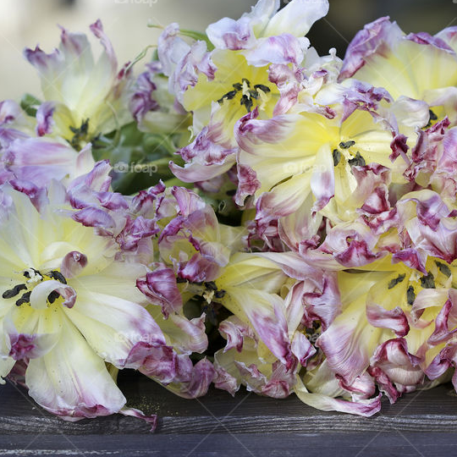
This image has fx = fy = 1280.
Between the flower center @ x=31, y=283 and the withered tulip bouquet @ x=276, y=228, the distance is 115 mm.
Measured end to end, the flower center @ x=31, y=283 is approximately 29 mm.
